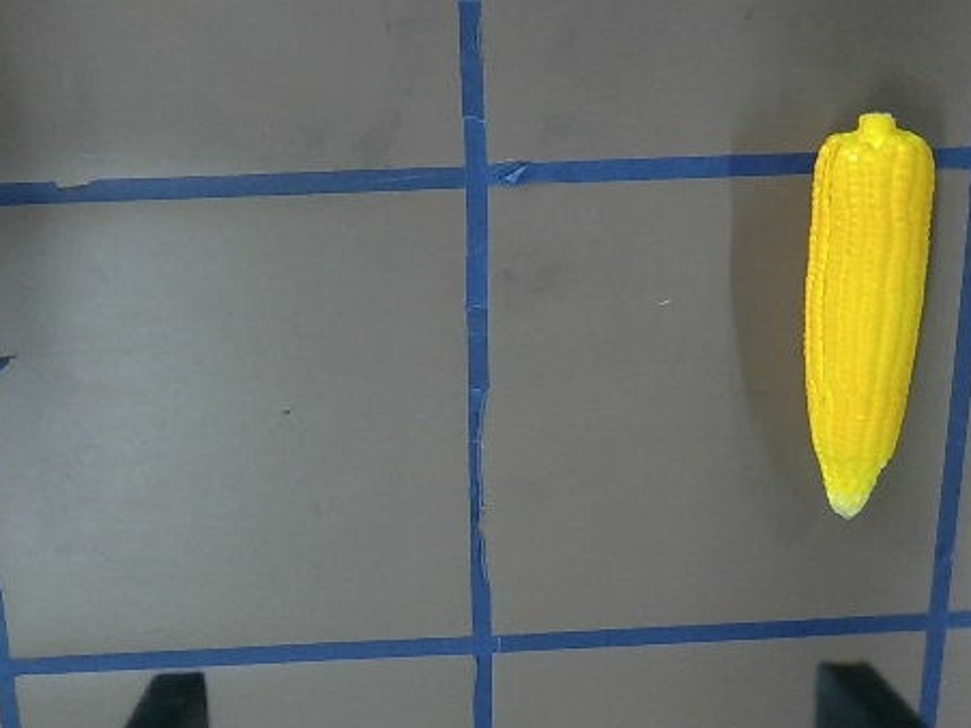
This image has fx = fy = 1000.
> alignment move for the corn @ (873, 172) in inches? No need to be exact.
Move 7 inches right and 4 inches up.
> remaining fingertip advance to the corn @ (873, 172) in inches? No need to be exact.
Still 11 inches.
